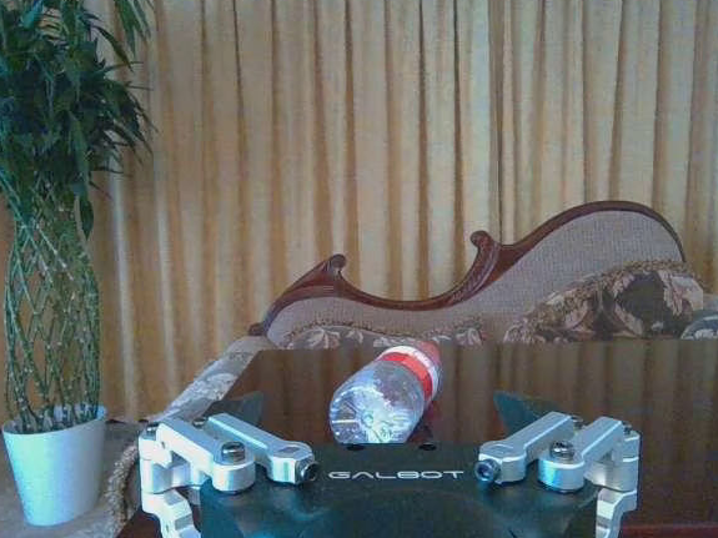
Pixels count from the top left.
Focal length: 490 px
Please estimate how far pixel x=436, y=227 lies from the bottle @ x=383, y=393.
6.8 feet
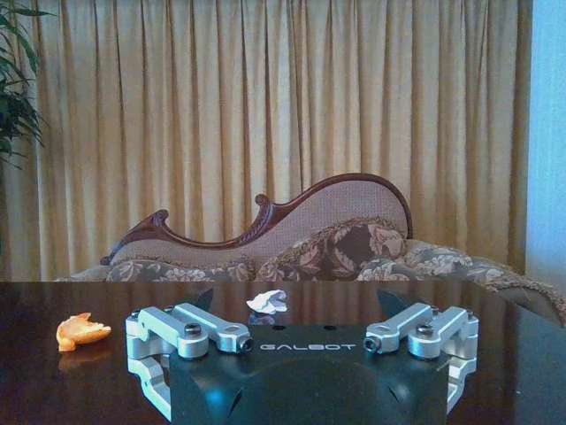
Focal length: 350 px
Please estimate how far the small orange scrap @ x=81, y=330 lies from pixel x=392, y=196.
5.5 feet
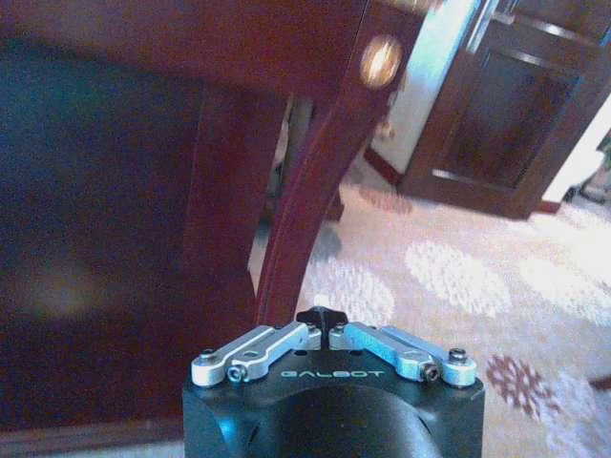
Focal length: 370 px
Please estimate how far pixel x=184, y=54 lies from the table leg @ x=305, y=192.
0.8 feet
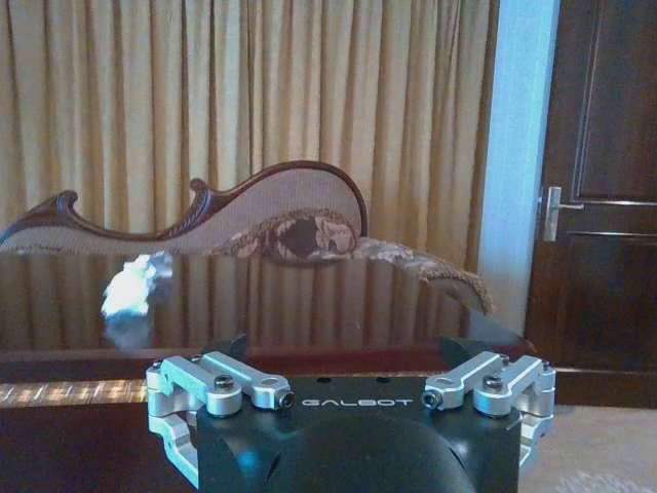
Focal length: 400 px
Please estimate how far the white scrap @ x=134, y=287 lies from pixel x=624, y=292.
6.7 feet
